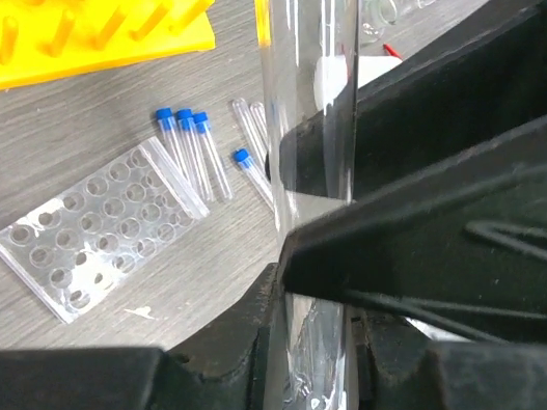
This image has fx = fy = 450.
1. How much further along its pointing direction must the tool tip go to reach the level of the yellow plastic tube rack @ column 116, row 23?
0.215 meters
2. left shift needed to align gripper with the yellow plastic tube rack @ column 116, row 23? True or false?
true
